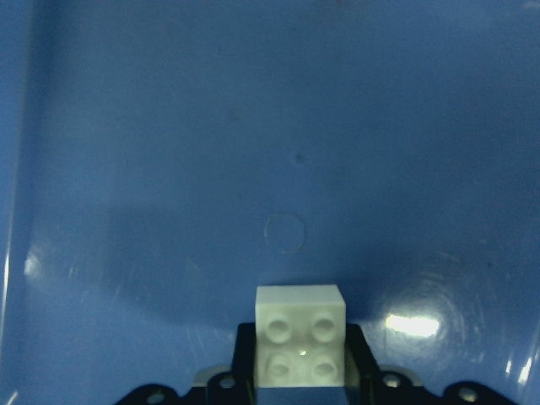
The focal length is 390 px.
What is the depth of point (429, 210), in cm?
15.2
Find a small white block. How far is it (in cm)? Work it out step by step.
Pixel: (299, 318)
Endpoints: (300, 286), (300, 386)
Span in pixels = 386 − 286 = 100 px
Physical span ≈ 3.5 cm
Distance = focal length × physical span / span in pixels = 390 × 3.5 / 100 = 13.7 cm
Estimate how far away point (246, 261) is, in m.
0.155
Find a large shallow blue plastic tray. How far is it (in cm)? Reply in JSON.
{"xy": [201, 152], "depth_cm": 15.1}
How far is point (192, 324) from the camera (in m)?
0.159
